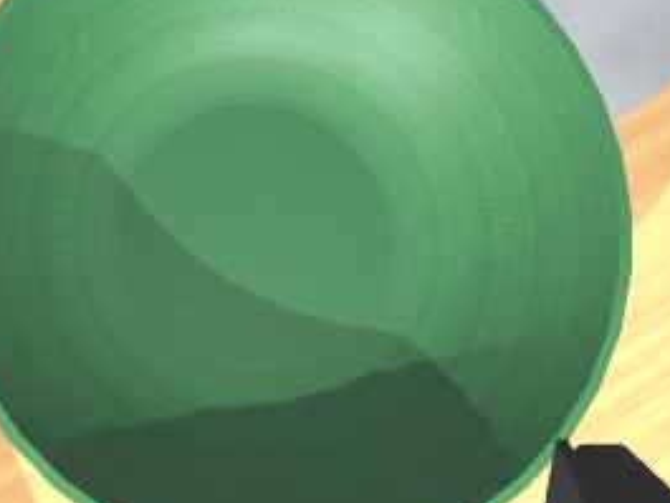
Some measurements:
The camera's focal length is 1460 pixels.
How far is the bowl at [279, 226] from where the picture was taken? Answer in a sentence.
Measured from the camera, the bowl at [279, 226] is 394 millimeters away.
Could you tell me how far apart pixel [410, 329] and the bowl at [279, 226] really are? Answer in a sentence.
The segment joining pixel [410, 329] and the bowl at [279, 226] has a length of 44 millimeters.
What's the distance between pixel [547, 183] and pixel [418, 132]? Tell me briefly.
Straight-line distance, pixel [547, 183] to pixel [418, 132]: 38 millimeters.
